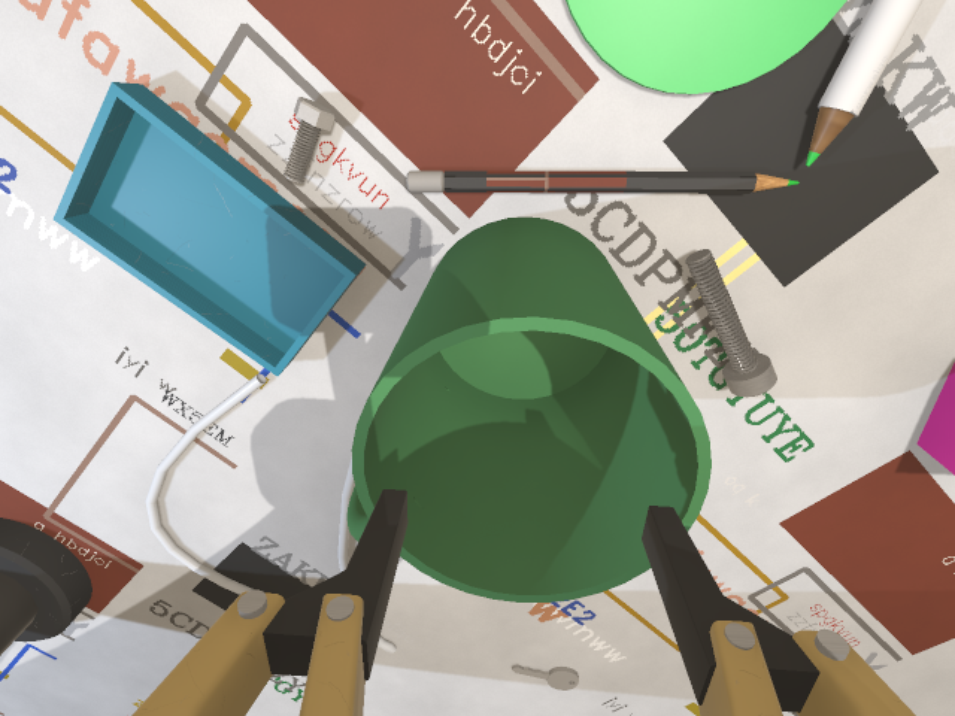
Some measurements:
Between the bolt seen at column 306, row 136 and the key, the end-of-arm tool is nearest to the bolt.
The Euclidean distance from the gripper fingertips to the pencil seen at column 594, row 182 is 12.7 centimeters.
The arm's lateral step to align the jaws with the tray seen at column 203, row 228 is 13.2 centimeters to the left.
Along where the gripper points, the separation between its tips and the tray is 11.4 centimeters.
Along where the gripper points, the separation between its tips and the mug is 9.3 centimeters.
